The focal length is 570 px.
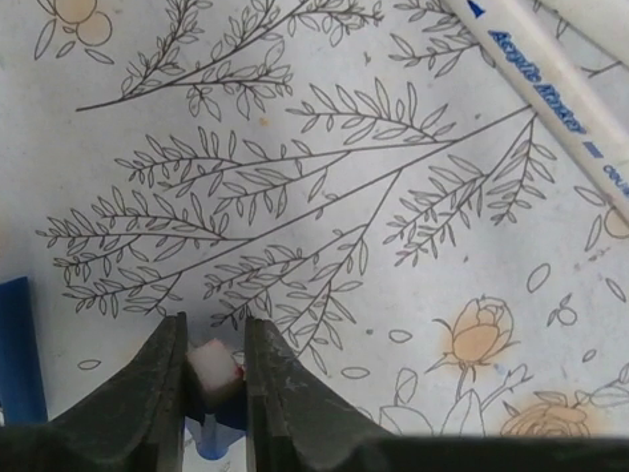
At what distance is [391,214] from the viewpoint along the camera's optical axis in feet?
0.501

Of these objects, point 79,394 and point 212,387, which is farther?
point 79,394

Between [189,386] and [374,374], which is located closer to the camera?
[189,386]

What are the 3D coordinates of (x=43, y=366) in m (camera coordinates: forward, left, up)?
(0.144, 0.073, -0.035)

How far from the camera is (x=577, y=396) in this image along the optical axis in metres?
0.169

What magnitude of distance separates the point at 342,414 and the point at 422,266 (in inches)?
3.07

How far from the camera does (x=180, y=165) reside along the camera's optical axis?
0.142m

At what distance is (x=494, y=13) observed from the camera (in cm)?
14.0

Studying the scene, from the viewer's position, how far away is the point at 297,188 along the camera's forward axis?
0.148 m

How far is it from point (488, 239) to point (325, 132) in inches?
2.04

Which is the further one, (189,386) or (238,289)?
(238,289)

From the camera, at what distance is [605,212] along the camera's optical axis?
0.162 metres

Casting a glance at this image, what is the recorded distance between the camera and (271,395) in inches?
3.58

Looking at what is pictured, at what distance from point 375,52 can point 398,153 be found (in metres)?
0.025

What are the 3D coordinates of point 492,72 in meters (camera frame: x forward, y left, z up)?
(0.152, -0.044, 0.041)

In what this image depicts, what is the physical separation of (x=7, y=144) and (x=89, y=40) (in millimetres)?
33

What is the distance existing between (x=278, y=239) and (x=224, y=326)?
0.089 ft

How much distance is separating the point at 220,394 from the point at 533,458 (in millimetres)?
93

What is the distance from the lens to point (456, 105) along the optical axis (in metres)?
0.151

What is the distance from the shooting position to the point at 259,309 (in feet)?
0.495

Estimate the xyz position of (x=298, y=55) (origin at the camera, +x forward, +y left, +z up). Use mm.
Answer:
(143, 4, 44)
